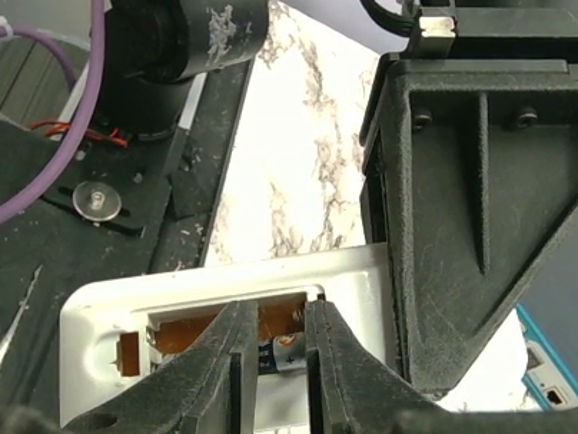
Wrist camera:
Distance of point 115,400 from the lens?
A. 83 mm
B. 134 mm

A

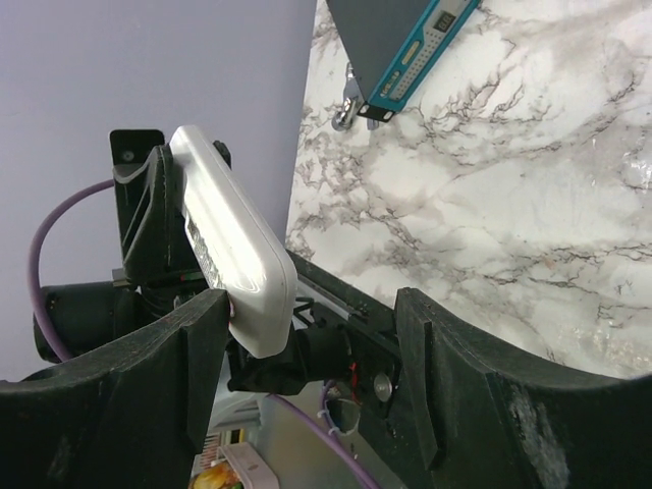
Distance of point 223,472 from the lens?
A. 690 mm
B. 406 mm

A

